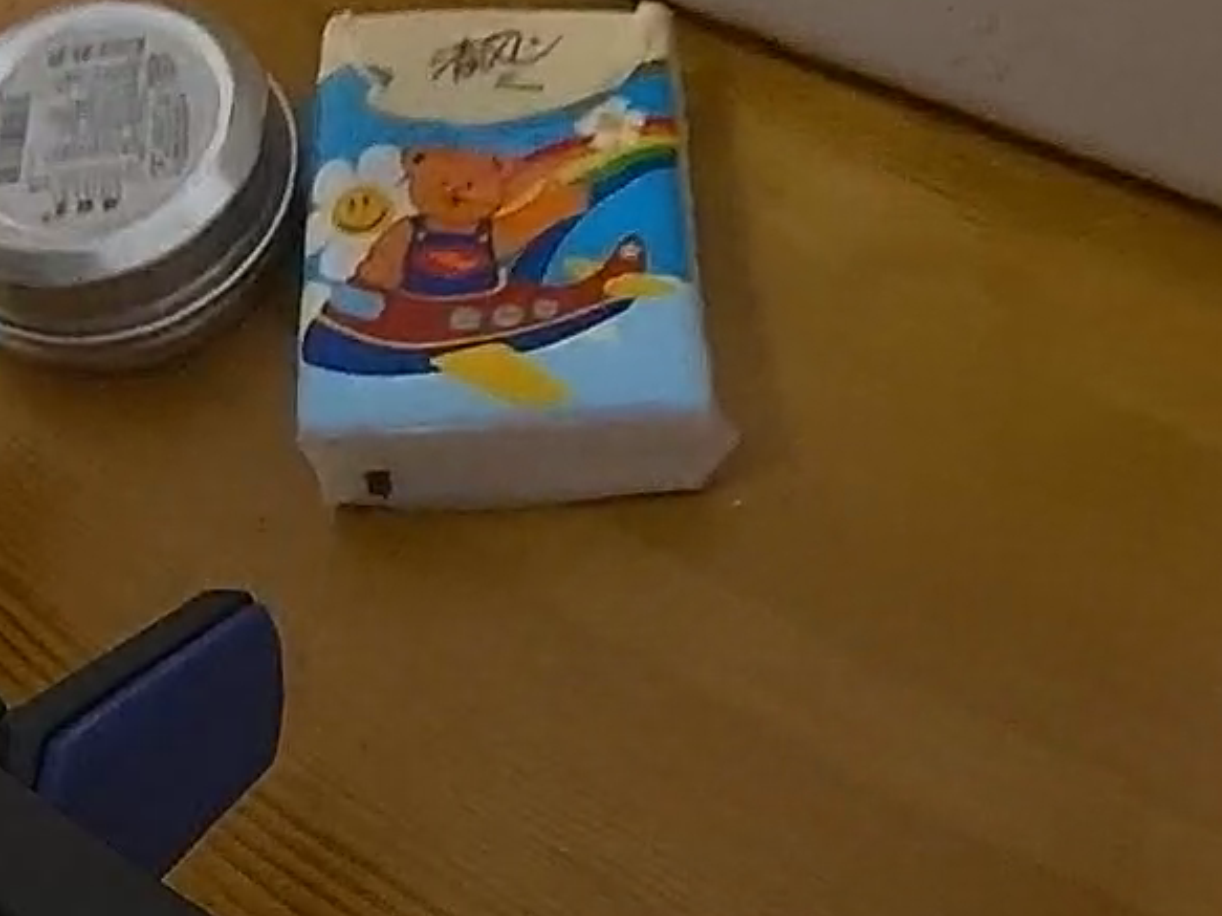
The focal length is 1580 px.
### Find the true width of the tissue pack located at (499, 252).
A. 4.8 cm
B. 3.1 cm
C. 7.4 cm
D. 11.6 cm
A

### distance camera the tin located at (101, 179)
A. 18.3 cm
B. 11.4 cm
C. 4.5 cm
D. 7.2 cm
A

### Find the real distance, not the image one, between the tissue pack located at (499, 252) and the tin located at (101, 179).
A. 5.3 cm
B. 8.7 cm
A

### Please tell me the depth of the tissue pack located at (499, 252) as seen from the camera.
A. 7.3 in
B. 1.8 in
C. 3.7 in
A

